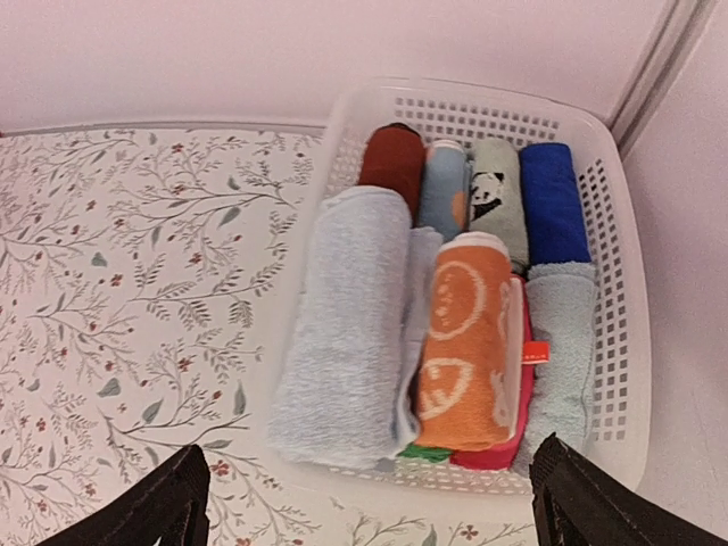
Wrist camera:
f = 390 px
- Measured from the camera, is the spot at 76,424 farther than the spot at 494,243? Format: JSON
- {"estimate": true}
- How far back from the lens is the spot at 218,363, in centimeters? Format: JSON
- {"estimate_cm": 34.1}
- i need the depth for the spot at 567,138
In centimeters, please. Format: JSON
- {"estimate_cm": 33.3}
